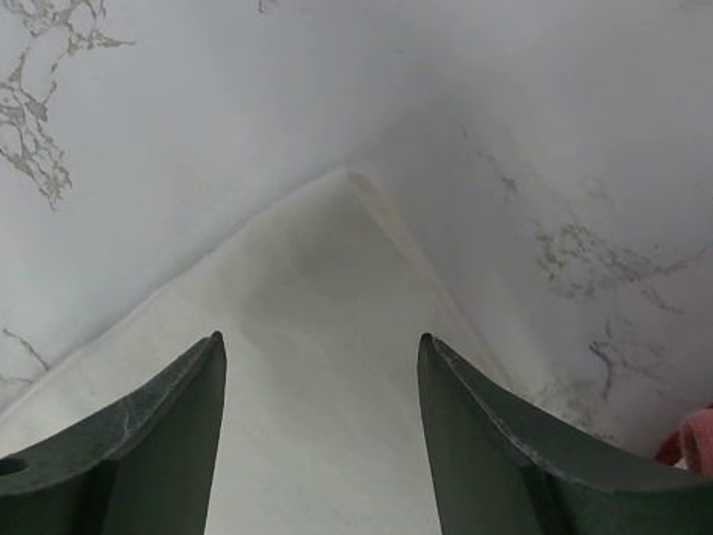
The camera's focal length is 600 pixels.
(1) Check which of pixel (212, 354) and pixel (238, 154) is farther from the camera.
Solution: Pixel (238, 154)
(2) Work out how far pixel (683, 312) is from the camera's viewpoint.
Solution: 149 mm
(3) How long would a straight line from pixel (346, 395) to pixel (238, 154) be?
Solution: 75 mm
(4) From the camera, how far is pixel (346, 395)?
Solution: 168 mm
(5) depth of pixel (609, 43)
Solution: 148 mm
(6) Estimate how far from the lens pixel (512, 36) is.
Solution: 152 mm
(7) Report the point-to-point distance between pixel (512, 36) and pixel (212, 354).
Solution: 107 mm
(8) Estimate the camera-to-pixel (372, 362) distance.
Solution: 166 mm
